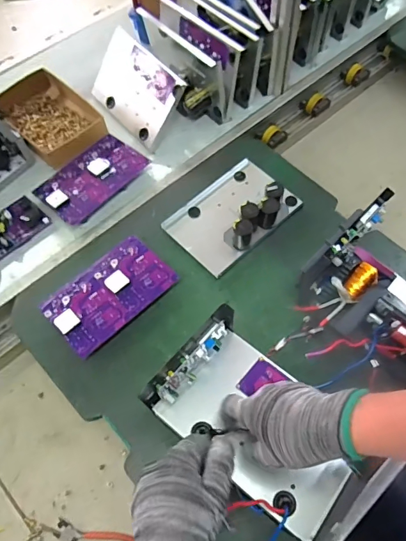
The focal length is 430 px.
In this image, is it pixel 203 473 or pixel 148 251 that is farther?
pixel 148 251

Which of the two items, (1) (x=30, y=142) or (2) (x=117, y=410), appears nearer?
(2) (x=117, y=410)

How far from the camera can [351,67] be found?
1.017 metres

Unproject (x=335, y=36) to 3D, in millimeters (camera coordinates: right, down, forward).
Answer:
(321, -562, 1032)

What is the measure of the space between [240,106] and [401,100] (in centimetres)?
44.9

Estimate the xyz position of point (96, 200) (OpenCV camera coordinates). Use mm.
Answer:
(-196, -128, 812)

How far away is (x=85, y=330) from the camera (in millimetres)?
678

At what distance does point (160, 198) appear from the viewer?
82.7 cm

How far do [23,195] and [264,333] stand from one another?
53.0 centimetres

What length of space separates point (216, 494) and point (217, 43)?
0.795m

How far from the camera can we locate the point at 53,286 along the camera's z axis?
2.431 ft

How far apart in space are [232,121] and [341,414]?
0.724 m

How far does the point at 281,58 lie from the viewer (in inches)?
34.67

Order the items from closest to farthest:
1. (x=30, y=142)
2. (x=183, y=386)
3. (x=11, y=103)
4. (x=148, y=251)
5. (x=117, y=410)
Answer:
(x=183, y=386) → (x=117, y=410) → (x=148, y=251) → (x=30, y=142) → (x=11, y=103)

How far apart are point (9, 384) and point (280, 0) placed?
0.838m

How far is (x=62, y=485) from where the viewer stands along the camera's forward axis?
0.675m

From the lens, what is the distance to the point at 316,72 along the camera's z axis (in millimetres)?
1004

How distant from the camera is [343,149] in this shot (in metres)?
0.994

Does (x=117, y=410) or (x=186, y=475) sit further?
(x=117, y=410)

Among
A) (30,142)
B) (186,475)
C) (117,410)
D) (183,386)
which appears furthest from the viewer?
(30,142)

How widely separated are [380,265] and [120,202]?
1.620 feet

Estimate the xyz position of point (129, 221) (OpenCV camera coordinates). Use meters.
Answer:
(-0.136, -0.090, 0.810)

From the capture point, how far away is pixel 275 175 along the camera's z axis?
2.764ft
